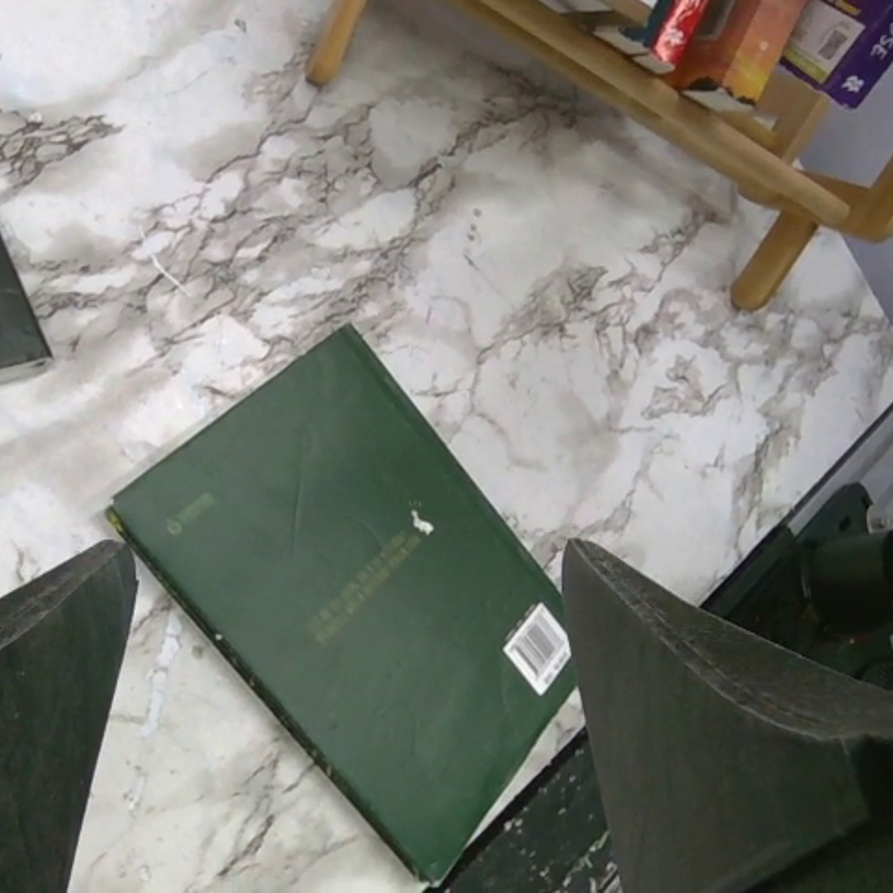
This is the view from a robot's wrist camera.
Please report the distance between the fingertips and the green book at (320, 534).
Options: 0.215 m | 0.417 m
0.215 m
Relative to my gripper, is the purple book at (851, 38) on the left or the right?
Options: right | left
right
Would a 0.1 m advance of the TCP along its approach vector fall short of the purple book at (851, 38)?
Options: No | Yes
Yes
